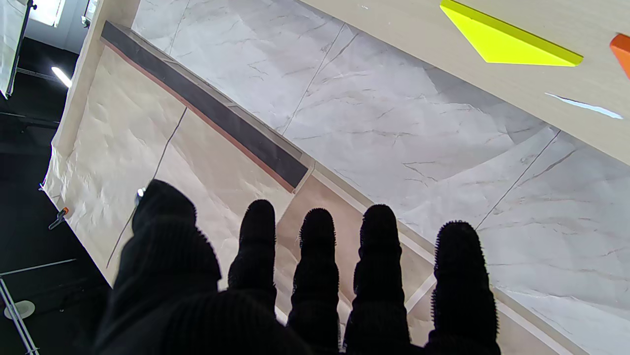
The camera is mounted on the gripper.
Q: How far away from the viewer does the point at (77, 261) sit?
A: Its depth is about 99.4 inches.
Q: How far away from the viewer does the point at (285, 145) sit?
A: Its depth is about 25.4 inches.
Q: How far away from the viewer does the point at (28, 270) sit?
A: Its depth is about 91.0 inches.
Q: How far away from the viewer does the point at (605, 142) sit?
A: Its depth is about 13.1 inches.
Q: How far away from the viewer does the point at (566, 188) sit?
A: Its depth is about 17.7 inches.
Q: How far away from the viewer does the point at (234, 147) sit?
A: Its depth is about 27.6 inches.
